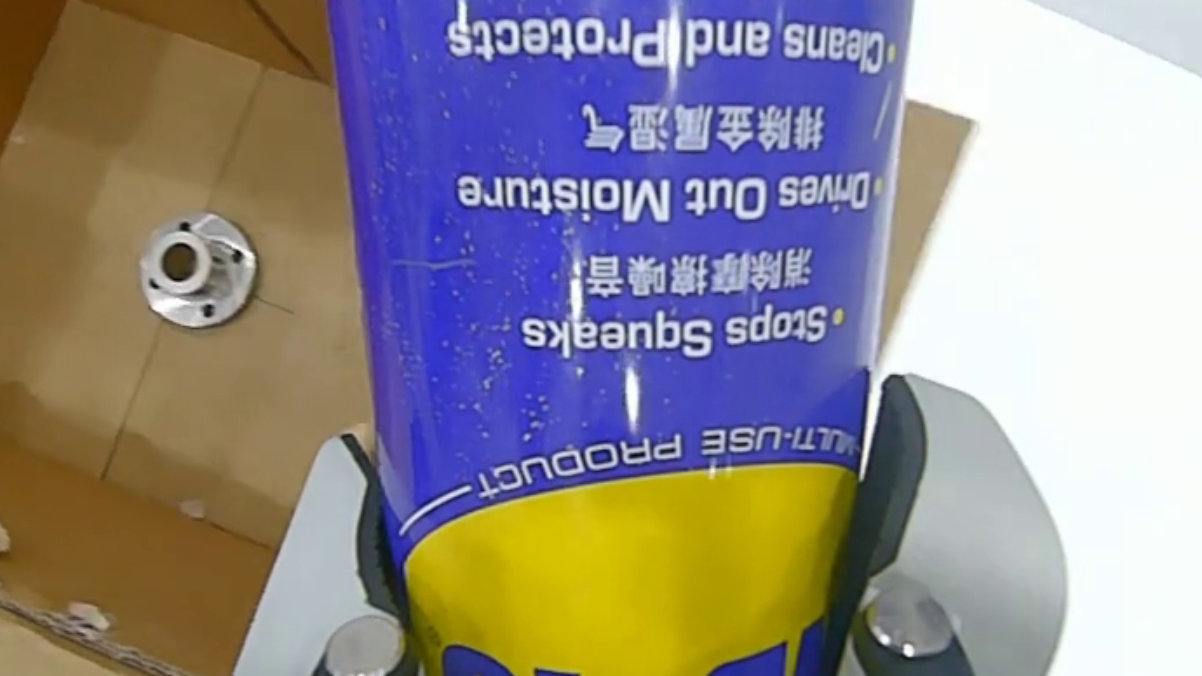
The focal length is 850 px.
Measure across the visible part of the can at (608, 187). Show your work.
Actual size ~ 5.5 cm
Endpoints: (351, 187), (892, 187)
Apparent size = 892 - 351 = 541 px
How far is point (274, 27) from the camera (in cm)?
36.2
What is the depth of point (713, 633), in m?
0.091
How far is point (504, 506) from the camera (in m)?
0.086
